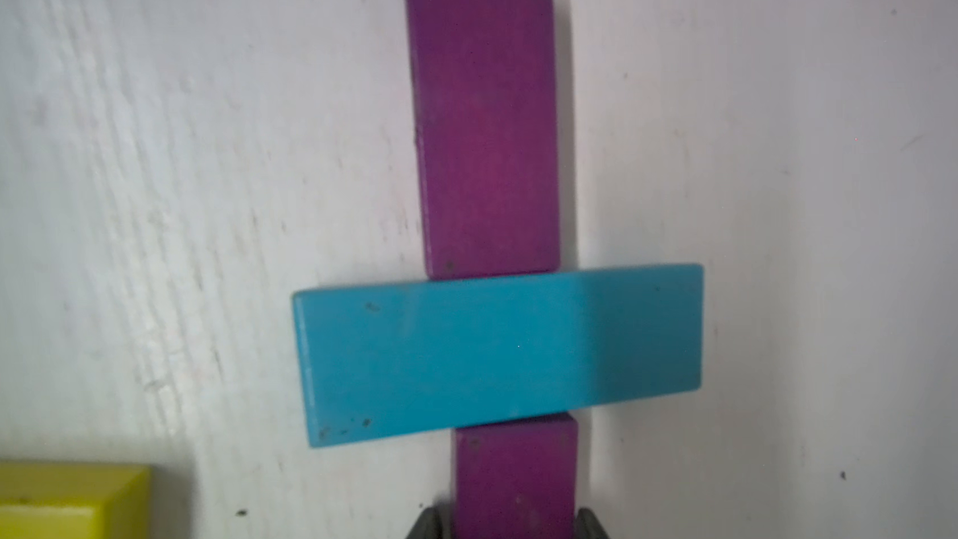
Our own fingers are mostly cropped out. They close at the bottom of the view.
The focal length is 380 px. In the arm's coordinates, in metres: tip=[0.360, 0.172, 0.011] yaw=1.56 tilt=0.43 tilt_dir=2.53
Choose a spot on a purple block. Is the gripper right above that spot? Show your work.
Purple block: at (488, 120)
Where the gripper would land: (500, 529)
Error right in the image ≈ -0.006 m
Error up in the image ≈ 0.087 m
Image right, in the arm's axes = (cos(yaw), sin(yaw)) = (cos(1.56), sin(1.56)) = (0.011, 1.000)
Image up, in the arm's axes = (-sin(yaw), cos(yaw)) = (-1.000, 0.011)
Move = error right × image right + error up × image up = -0.006 × (0.011, 1.000) + 0.087 × (-1.000, 0.011) = (-0.087, -0.005) m
Goal = tip + move = (0.360, 0.172) + (-0.087, -0.005) = (0.273, 0.167) m
Distance to move = √((-0.087)² + (-0.005)²) = 0.087 m
Lined up (within 0.02 m)? 0.087 ≥ 0.02, so no
